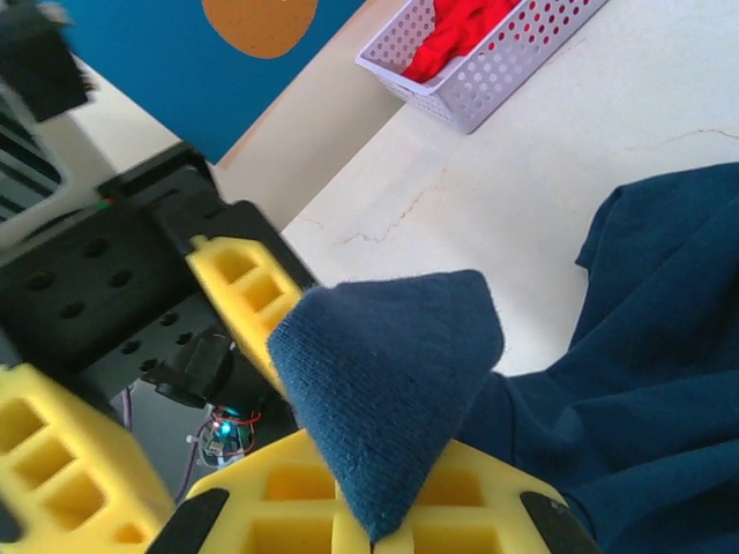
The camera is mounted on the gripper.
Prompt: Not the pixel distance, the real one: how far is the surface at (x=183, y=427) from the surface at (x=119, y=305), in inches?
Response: ~20.5 inches

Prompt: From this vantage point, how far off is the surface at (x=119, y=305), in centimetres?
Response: Estimated at 14.5 centimetres.

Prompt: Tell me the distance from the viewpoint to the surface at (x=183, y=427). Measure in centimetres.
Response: The surface at (x=183, y=427) sits about 59.9 centimetres away.

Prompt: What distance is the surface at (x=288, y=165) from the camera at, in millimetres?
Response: Maybe 730 millimetres.

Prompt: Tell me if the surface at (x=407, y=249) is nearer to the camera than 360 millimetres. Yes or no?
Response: no

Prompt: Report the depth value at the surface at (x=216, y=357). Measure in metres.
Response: Looks like 0.453 metres.

